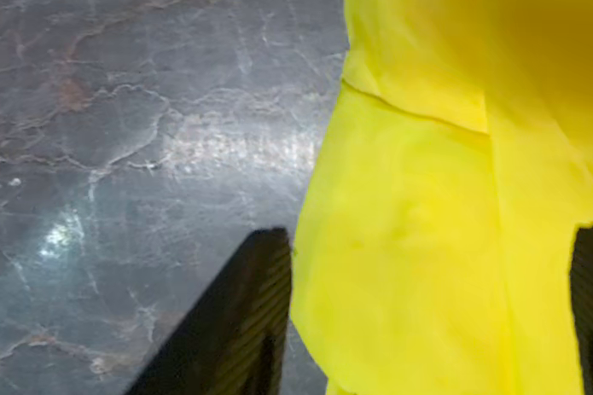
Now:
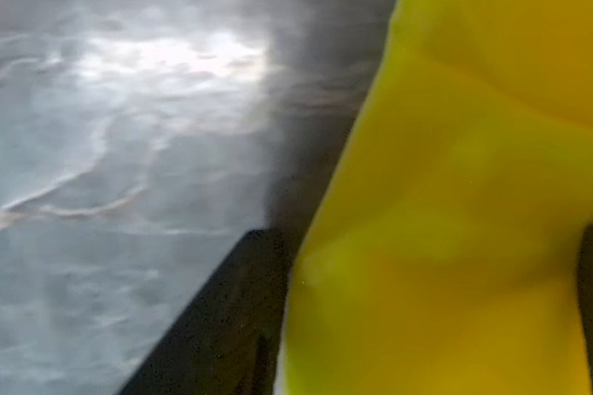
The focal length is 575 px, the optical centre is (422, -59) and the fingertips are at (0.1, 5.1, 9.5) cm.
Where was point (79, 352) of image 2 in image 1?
[140, 247]
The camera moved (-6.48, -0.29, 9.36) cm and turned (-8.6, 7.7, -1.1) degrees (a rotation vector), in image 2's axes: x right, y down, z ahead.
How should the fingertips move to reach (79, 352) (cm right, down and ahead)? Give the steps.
Match in image 1: (140, 247)
Lens distortion: small
Without the rotation = (140, 247) rotated by (8.6, -7.7, 1.1) degrees = (55, 156)
Parallax in y = 156 - 352 = -196 px
Pixels from centre = 156 - (-59) = 215 px
Depth = (focal length × move down - pixels from centre × move ahead) / parallax = (575 × (-0.29) - 215 × 9.36) / (-196) = (-166.75 - 2012.4) / (-196) = -2179.15 / (-196) = 11.1 cm
Right of the camera ≈ -6.6 cm
Down from the camera ≈ 7.4 cm
From the fingertips = (right, down, depth) - fingertips = (-6.6, 7.4, 11.1) - (0.1, 5.1, 9.5) = (-6.7, 2.3, 1.6) cm
Between the fingers? no
